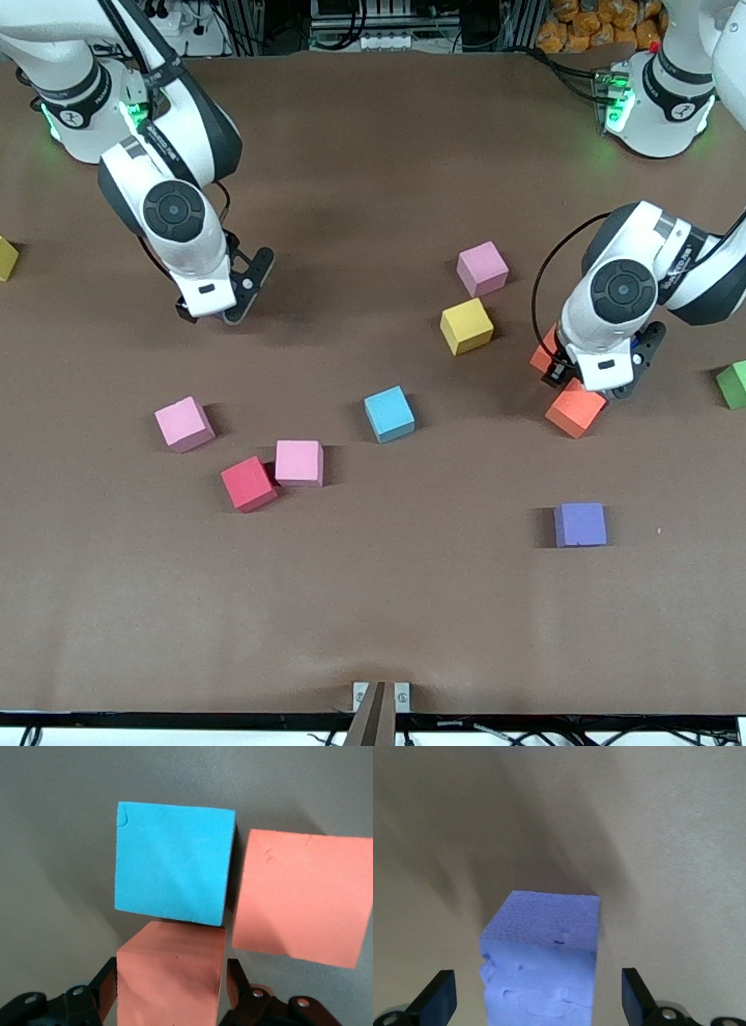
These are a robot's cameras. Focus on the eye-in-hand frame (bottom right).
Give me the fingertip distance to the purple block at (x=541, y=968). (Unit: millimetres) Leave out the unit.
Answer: 29
